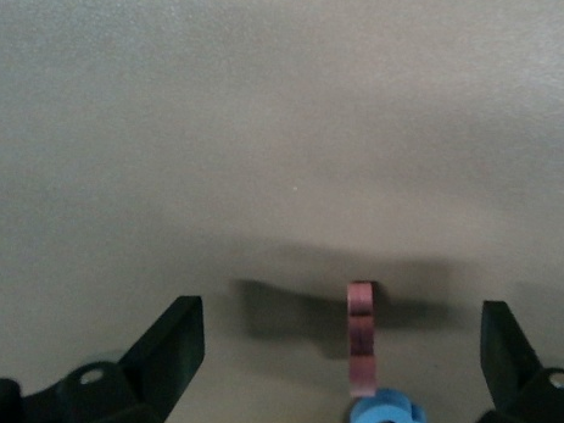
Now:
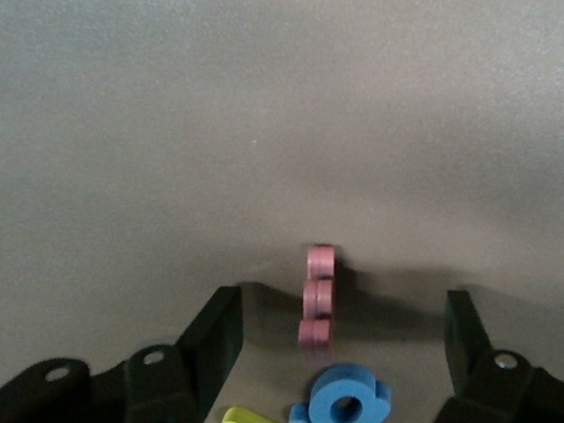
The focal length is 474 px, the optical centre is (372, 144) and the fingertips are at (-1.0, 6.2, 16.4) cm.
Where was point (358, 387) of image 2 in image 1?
[395, 411]
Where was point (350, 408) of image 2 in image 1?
out of view
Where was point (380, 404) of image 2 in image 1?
out of view
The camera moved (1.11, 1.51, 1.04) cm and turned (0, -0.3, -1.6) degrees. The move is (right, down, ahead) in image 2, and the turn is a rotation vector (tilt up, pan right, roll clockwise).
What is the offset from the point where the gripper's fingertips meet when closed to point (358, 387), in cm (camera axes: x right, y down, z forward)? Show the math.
Same point in image 1: (395, 411)
Lens distortion: small
Without the rotation = (395, 411) rotated by (0, 0.3, 1.6) degrees = (390, 412)
Shift in x = 390 − 358 = 32 px
Pixels from centre = 390 − 372 = 18 px
Depth = (focal length × move right − pixels from centre × move ahead) / shift = (474 × 1.11 − 18 × 1.04) / 32 = (526.14 − 18.72) / 32 = 507.42 / 32 = 15.9 cm
Right of the camera = (x − centre x) × depth / focal length = (358 − 372) × 15.9 / 474 = -0.5 cm
Down from the camera = (y − centre y) × depth / focal length = (387 − 144) × 15.9 / 474 = 8.2 cm
Offset = (right, down, depth) − fingertips = (-0.5, 8.2, 15.9) − (-1.0, 6.2, 16.4) = (0.5, 2.0, -0.5) cm
Between the fingers? no
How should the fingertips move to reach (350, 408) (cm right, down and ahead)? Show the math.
Same point in image 1: out of view, so can't triangulate
Estimated depth ≈ 16.2 cm
Right of the camera = (x − centre x) × depth / focal length = (350 − 372) × 16.2 / 474 = -0.8 cm
Down from the camera = (y − centre y) × depth / focal length = (408 − 144) × 16.2 / 474 = 9.0 cm
Offset = (right, down, depth) − fingertips = (-0.8, 9.0, 16.2) − (-1.0, 6.2, 16.4) = (0.2, 2.8, -0.2) cm
Between the fingers? no
